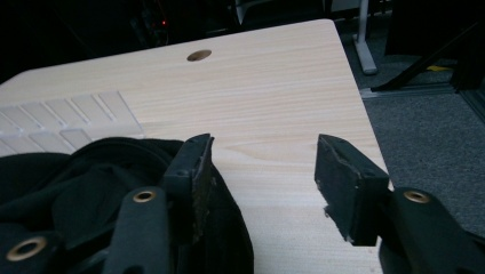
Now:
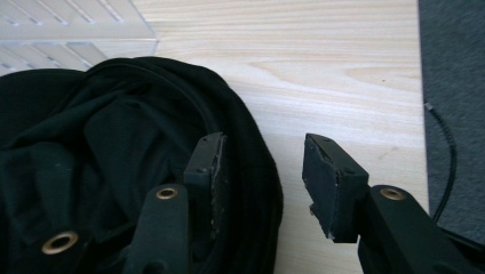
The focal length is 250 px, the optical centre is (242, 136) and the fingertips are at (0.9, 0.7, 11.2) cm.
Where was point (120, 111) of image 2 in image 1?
[94, 177]
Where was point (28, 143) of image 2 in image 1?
out of view
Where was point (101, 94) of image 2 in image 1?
[80, 173]
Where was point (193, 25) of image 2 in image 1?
[178, 123]
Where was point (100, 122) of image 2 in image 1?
[71, 192]
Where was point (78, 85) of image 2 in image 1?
[60, 166]
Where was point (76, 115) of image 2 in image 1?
[48, 193]
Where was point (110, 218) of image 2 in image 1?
out of view
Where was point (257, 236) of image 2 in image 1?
out of view
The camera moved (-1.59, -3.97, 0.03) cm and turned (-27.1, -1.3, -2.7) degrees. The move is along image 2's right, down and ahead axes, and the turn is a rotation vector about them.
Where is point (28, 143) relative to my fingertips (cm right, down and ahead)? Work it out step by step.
Same point in image 1: out of view, so can't triangulate
Estimated depth ~ 19.2 cm
Right of the camera ~ -16.7 cm
Down from the camera ~ 0.5 cm
Offset = (right, down, depth) - fingertips = (-16.7, 0.5, 19.2) - (0.9, 0.7, 11.2) = (-17.6, -0.2, 8.0) cm
Between the fingers? no
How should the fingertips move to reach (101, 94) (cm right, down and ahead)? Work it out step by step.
Same point in image 1: (80, 173)
Lens distortion: small
With the camera's turn undone = (80, 173) rotated by (27.1, 1.3, 2.7) degrees = (81, 44)
Parallax in y = 44 - 94 = -50 px
Pixels from centre = 44 - 136 = -92 px
Depth = (focal length * move down - pixels from centre * move ahead) / parallax = (250 * (-3.97) - (-92) * 0.03) / (-50) = (-992.5 - (-2.76)) / (-50) = -989.74 / (-50) = 19.8 cm
Right of the camera ~ -11.3 cm
Down from the camera ~ -3.4 cm
Offset = (right, down, depth) - fingertips = (-11.3, -3.4, 19.8) - (0.9, 0.7, 11.2) = (-12.2, -4.1, 8.6) cm
Between the fingers? no
